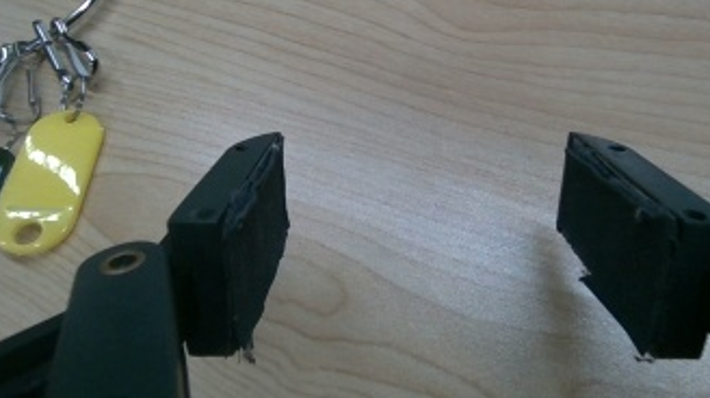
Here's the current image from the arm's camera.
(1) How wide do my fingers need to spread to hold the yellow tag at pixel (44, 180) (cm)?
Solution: 2.4 cm
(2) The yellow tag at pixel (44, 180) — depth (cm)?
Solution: 14.0 cm
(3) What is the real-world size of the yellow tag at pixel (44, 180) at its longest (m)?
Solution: 0.046 m
